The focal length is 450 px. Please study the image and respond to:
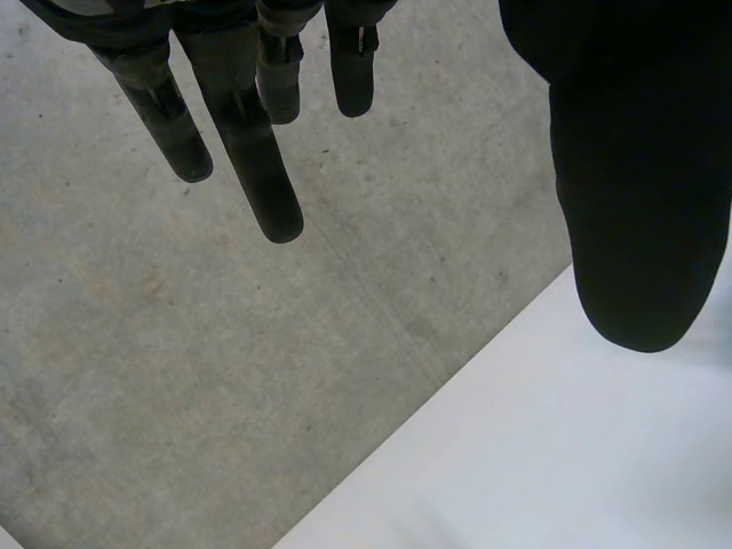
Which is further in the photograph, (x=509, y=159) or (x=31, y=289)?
(x=509, y=159)

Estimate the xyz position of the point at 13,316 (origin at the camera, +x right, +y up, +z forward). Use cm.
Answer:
(-45.6, -4.9, 57.3)

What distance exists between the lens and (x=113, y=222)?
2.010ft

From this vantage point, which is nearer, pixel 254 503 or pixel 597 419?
pixel 597 419

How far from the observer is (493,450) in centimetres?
55.5

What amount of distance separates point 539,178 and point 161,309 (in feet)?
2.25

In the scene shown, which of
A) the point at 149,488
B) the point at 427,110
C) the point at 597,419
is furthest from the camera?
the point at 427,110

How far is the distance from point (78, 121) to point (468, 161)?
59.9 centimetres

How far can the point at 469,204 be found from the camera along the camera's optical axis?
789 millimetres

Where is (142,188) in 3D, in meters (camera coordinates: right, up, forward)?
(-0.314, 0.126, 0.624)

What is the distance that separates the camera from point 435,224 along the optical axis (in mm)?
767

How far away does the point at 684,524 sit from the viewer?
349 millimetres

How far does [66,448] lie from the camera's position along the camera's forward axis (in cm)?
58.8

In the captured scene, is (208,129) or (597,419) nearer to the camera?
(597,419)

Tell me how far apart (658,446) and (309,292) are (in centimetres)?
47.7

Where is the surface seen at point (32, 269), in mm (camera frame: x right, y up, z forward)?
(-437, 12, 581)

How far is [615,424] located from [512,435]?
0.12 m

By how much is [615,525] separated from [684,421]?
0.12m

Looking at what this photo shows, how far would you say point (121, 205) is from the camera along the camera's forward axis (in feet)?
2.02

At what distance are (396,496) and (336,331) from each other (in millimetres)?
252

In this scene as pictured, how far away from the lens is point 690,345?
0.50 m

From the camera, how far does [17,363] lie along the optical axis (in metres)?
0.57

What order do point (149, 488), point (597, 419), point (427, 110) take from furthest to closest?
1. point (427, 110)
2. point (149, 488)
3. point (597, 419)
